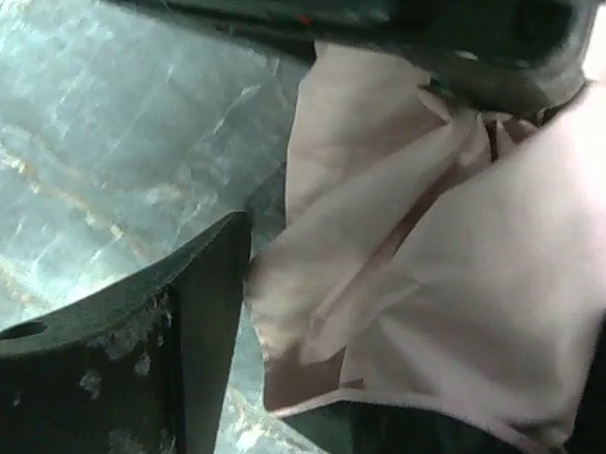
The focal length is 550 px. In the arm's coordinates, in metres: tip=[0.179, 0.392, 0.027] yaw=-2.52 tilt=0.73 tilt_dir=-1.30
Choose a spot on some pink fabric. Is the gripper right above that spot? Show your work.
Pink fabric: at (435, 278)
Where the gripper would land: (371, 226)
Gap right in the picture ≈ -0.005 m, after correcting for the viewing angle (in raw pixels, the point is right of the landing spot)
Gap up in the picture ≈ 0.008 m, after correcting for the viewing angle (in raw pixels, the point is below the landing spot)
Picture right, in the arm's axes = (cos(yaw), sin(yaw)) = (cos(-2.52), sin(-2.52)) = (-0.813, -0.582)
Picture up, in the arm's axes = (-sin(yaw), cos(yaw)) = (0.582, -0.813)
Move = gap right * picture right + gap up * picture up = -0.005 * (-0.813, -0.582) + 0.008 * (0.582, -0.813) = (0.009, -0.004) m
Goal = tip + move = (0.179, 0.392) + (0.009, -0.004) = (0.188, 0.388) m
Distance to move = sqrt(0.009^2 + (-0.004)^2) = 0.010 m
Lined up (within 0.02 m)? 0.010 < 0.02, so yes
